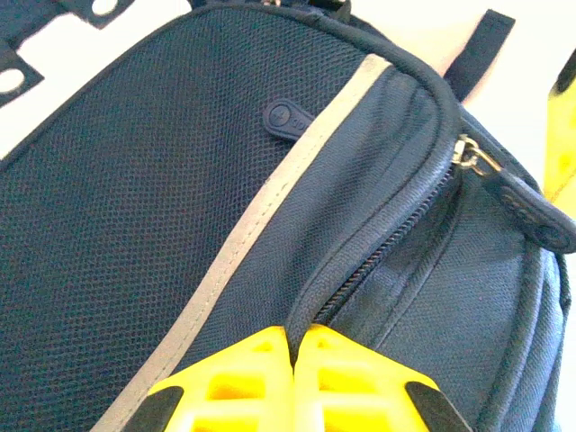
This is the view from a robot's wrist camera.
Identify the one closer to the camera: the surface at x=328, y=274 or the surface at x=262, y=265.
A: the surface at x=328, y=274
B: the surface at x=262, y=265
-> A
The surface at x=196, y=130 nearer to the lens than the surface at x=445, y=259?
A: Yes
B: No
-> B
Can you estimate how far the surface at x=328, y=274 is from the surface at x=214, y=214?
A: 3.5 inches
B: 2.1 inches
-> B
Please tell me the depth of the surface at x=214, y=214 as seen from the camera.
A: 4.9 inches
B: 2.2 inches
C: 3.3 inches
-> A
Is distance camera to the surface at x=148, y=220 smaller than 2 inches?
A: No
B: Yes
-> A
